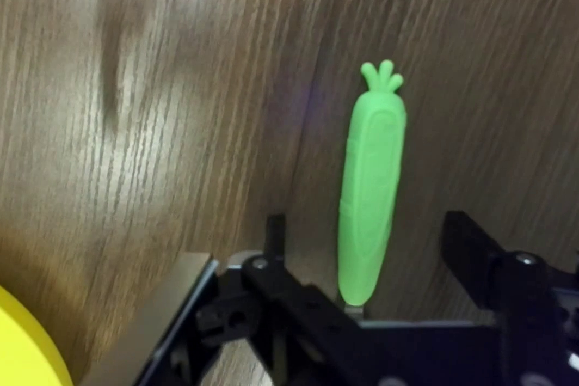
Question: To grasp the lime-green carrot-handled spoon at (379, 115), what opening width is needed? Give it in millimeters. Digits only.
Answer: 20

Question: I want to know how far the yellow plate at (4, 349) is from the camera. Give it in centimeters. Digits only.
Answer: 15.8

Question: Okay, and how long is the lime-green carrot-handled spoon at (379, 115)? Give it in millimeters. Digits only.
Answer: 97

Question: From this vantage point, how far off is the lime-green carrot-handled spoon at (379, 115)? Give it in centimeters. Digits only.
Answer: 13.9

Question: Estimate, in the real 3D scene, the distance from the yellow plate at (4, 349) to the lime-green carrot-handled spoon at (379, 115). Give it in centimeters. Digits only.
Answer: 17.1

